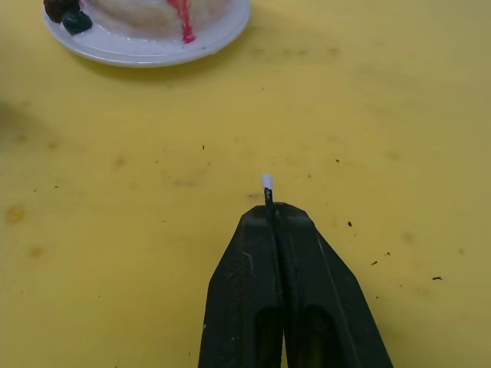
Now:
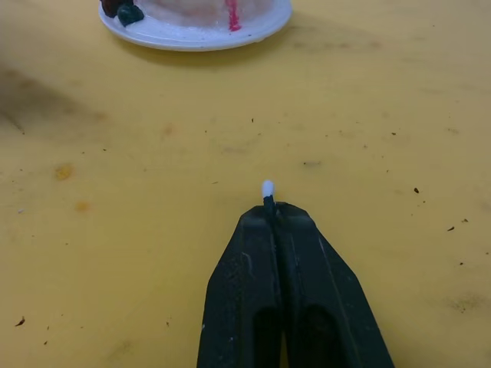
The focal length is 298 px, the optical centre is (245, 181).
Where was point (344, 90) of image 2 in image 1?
[298, 108]
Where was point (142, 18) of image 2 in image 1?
[90, 27]
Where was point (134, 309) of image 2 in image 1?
[89, 354]
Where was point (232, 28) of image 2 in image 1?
[185, 40]
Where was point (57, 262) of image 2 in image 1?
[15, 311]
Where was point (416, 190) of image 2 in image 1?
[353, 221]
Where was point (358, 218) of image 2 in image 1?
hidden
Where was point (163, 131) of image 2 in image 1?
[116, 162]
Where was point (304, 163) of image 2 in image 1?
[251, 196]
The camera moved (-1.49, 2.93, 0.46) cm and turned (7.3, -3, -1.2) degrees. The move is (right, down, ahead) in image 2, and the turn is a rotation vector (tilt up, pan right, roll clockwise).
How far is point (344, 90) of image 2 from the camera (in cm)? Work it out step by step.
Match in image 1: (298, 108)
Lens distortion: small
Without the rotation = (298, 108) rotated by (-7.3, 3, 1.2) degrees = (314, 148)
Shift in y = 148 - 90 = 58 px
Pixels from centre = 148 - 181 = -33 px
Depth = (focal length × move down - pixels from centre × move ahead) / shift = (298 × 2.93 - (-33) × 0.46) / 58 = (873.14 - (-15.18)) / 58 = 888.32 / 58 = 15.3 cm
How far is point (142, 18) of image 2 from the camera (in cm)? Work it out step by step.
Match in image 1: (90, 27)
Lens distortion: small
Without the rotation = (90, 27) rotated by (-7.3, 3, 1.2) degrees = (120, 73)
Shift in y = 73 - 18 = 55 px
Pixels from centre = 73 - 181 = -108 px
Depth = (focal length × move down - pixels from centre × move ahead) / shift = (298 × 2.93 - (-108) × 0.46) / 55 = (873.14 - (-49.68)) / 55 = 922.82 / 55 = 16.8 cm
